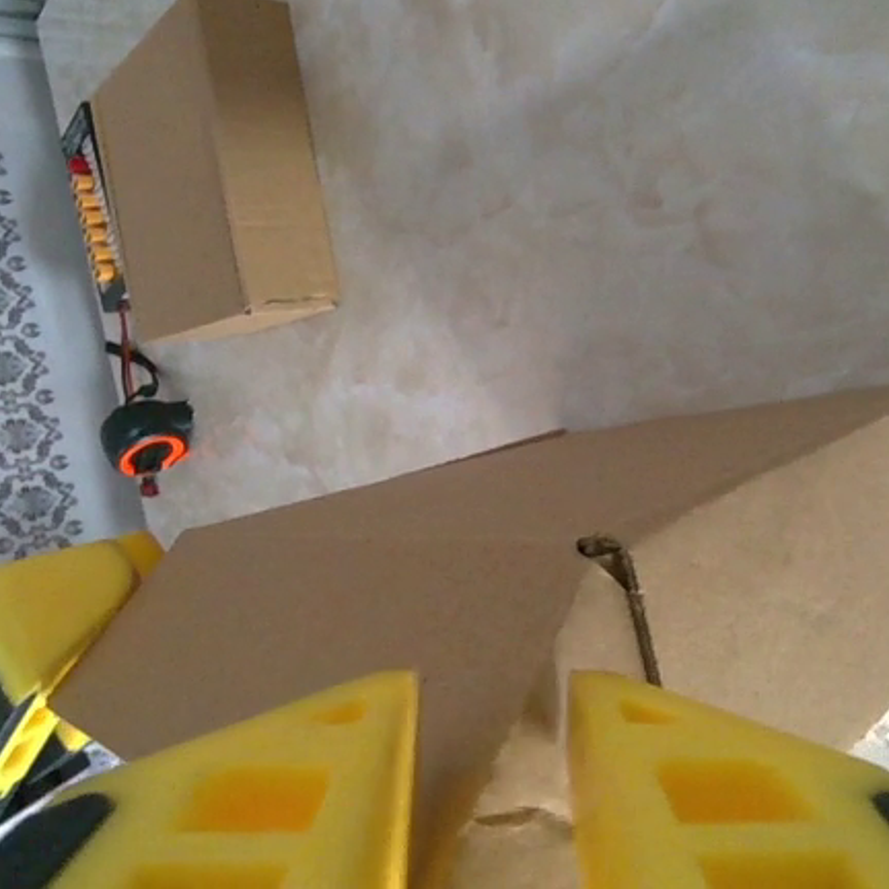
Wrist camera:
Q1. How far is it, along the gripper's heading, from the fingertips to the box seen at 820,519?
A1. 5cm.

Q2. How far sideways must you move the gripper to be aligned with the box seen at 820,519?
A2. Right: 6cm.

